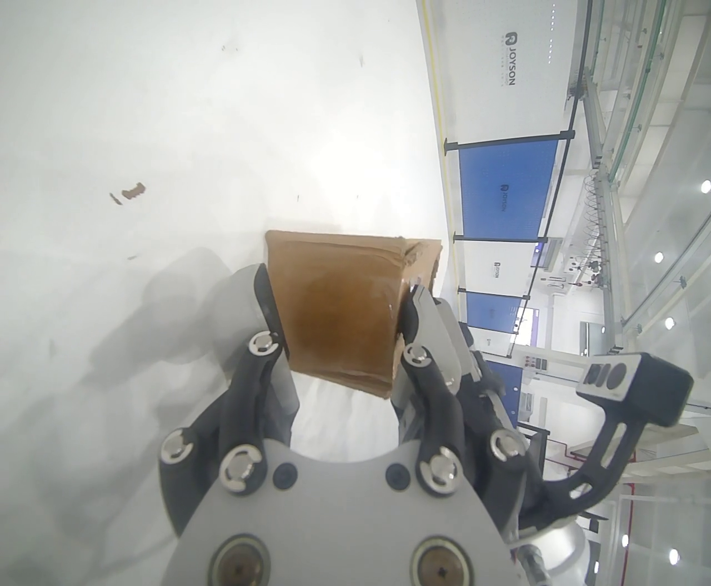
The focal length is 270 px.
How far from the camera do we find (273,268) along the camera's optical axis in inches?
4.97

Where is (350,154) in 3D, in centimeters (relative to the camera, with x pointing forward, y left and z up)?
(21.4, -0.4, 11.2)

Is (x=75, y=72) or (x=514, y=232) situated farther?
(x=514, y=232)

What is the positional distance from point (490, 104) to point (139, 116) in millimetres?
3314

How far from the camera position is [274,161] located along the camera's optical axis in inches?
5.79

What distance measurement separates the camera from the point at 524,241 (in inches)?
143.50

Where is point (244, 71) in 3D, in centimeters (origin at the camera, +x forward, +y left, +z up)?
(12.3, 4.9, 10.7)

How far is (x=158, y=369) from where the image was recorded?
10.9cm

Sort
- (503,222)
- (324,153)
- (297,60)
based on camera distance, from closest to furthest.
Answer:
1. (297,60)
2. (324,153)
3. (503,222)

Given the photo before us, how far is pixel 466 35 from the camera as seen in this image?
2.122m

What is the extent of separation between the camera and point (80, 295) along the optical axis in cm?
8.4

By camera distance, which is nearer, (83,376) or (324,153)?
(83,376)

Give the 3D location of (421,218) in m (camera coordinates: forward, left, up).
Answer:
(0.410, -0.116, 0.115)

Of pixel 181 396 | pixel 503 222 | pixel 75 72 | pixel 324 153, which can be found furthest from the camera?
pixel 503 222

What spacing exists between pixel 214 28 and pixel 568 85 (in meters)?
3.328

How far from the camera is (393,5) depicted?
24.3cm

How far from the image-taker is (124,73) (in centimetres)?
8.4

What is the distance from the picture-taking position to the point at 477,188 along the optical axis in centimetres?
326.4

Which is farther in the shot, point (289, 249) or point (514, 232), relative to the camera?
point (514, 232)

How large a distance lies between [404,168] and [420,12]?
2.730 metres

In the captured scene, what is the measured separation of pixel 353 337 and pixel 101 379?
0.097m

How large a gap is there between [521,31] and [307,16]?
300.2 cm

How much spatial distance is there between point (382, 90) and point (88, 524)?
1.134ft
